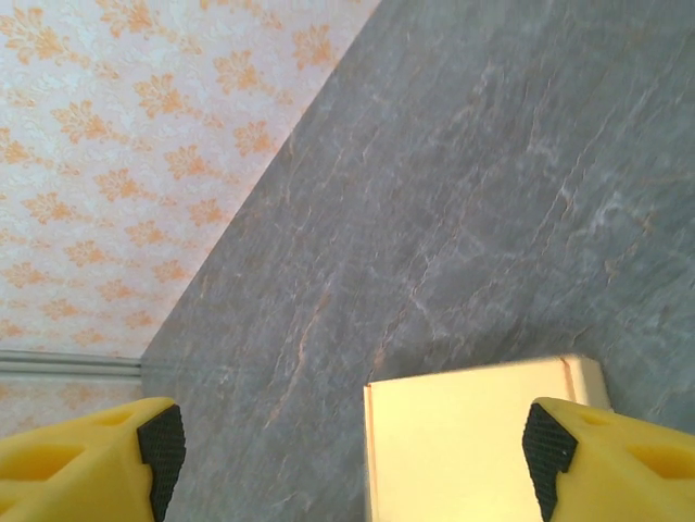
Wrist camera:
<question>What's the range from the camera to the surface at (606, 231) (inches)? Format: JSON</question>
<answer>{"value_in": 10.0}</answer>
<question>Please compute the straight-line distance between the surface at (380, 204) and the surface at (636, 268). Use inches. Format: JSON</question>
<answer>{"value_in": 8.8}</answer>
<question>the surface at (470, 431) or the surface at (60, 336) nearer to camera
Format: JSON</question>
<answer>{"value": "surface at (470, 431)"}</answer>
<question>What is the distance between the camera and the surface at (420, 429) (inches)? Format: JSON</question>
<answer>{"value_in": 10.8}</answer>
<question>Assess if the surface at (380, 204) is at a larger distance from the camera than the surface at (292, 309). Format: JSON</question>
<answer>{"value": false}</answer>
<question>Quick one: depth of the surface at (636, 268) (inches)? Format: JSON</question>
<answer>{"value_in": 9.4}</answer>
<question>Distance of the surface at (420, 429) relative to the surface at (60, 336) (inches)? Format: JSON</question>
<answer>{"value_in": 28.8}</answer>
